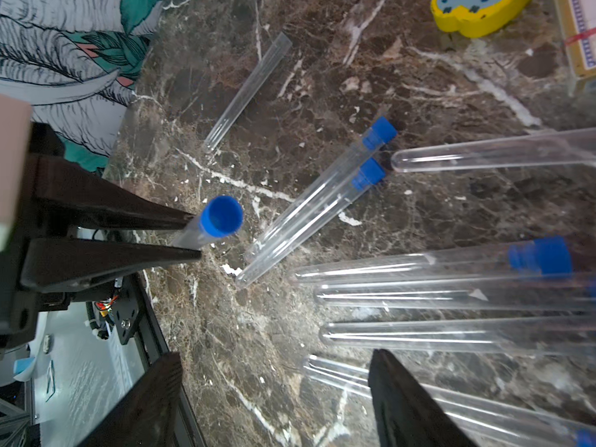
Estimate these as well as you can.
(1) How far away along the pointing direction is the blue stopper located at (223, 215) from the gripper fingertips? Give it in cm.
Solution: roughly 3.7 cm
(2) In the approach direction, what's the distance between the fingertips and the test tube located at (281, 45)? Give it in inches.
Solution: roughly 9.8 in
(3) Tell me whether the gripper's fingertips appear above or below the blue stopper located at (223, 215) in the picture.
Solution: below
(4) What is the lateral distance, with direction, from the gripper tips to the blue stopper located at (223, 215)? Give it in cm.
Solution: 2.0 cm to the left
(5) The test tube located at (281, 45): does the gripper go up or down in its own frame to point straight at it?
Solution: up
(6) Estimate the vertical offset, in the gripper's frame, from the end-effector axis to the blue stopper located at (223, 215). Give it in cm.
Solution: 3.4 cm up
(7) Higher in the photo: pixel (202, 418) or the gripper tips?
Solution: the gripper tips
